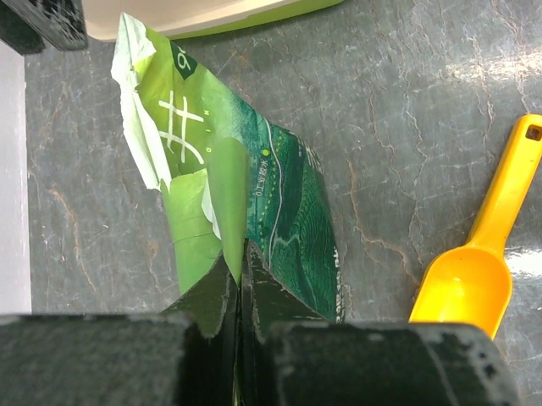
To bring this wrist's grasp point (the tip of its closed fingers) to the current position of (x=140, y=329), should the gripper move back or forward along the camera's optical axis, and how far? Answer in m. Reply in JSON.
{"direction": "back", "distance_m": 0.116}

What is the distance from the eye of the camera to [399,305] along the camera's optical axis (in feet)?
1.16

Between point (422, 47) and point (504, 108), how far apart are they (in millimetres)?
88

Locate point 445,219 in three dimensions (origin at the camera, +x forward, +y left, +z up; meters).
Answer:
(0.336, -0.155, -0.015)

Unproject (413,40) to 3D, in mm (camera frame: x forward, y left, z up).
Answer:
(343, -130, 150)

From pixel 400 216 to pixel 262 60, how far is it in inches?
8.66

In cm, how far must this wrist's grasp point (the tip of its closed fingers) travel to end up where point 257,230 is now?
9.5

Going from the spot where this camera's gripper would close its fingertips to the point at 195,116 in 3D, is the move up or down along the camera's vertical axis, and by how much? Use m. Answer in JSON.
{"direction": "up", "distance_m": 0.074}

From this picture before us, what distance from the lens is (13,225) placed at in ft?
1.85

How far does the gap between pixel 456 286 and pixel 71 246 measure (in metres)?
0.51

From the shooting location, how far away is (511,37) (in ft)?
1.03

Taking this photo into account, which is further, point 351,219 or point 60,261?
point 60,261

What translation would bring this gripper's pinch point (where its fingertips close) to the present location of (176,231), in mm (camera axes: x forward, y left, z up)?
(15, 31, 6)

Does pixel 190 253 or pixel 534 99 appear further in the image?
pixel 534 99

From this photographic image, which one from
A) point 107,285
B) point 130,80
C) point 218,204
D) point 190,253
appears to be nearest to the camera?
point 218,204

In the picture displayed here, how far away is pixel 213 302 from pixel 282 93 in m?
0.34

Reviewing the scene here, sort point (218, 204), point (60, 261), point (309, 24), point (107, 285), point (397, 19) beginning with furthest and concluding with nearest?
point (60, 261), point (107, 285), point (309, 24), point (397, 19), point (218, 204)

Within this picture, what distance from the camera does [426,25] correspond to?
33.9 cm

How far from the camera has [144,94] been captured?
0.651 feet

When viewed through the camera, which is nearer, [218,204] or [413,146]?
[218,204]

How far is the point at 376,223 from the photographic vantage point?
0.36 m

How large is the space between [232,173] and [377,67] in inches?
10.91

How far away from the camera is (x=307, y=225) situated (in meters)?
0.29

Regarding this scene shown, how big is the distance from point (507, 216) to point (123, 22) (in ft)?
0.97

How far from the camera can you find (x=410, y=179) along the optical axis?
13.64 inches

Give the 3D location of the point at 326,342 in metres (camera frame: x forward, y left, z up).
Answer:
(0.033, -0.005, -0.012)

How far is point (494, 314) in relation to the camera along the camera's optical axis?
0.29 meters
